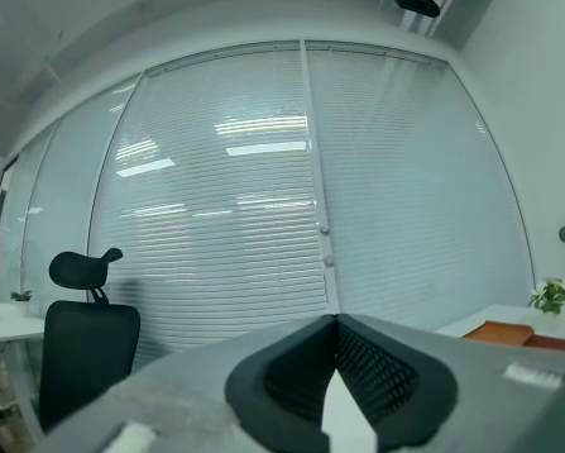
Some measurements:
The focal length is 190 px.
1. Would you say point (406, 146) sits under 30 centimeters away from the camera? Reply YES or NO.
NO.
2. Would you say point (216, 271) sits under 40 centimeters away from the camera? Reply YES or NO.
NO.
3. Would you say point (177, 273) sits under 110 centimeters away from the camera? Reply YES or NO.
YES.
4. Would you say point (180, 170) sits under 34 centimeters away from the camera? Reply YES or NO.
NO.
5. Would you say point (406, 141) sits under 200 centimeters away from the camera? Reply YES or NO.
YES.
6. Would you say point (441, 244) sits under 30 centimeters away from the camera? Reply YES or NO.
NO.
